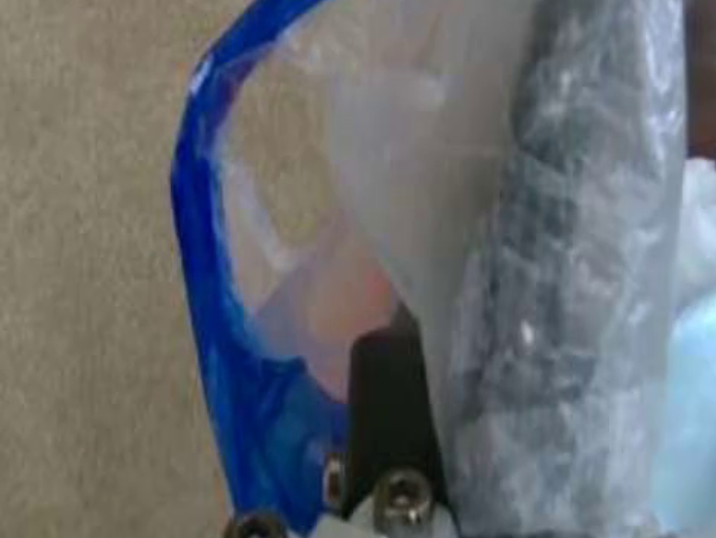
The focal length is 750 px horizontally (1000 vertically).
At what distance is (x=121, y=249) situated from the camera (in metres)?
0.450

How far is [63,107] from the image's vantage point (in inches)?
18.06

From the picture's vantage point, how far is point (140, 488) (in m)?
0.429

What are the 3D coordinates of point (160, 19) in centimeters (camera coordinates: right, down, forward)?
(-12.5, -11.8, 48.4)

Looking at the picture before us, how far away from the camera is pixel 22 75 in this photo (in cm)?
45.6

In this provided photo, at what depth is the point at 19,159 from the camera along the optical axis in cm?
44.8

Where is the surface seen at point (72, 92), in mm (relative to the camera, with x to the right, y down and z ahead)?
(-172, -80, 461)

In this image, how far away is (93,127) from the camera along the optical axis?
460mm

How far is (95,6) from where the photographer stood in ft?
1.556

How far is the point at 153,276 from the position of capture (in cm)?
45.2

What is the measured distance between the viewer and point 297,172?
0.490 metres

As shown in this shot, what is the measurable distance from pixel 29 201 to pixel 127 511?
5.82 inches

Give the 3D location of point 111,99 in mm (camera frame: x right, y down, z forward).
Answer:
(-150, -77, 466)

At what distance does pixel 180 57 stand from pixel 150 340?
13.8 centimetres
